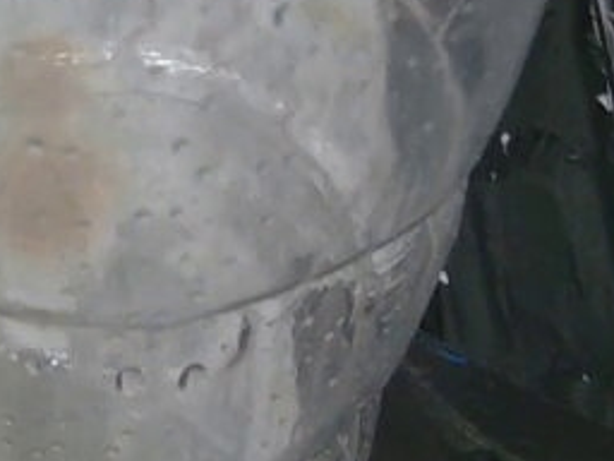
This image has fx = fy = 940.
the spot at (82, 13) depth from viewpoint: 65 mm.
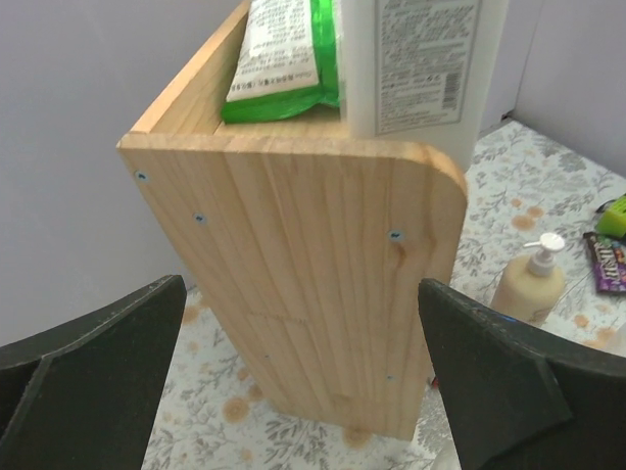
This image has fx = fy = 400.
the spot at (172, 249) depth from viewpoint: 706 mm.
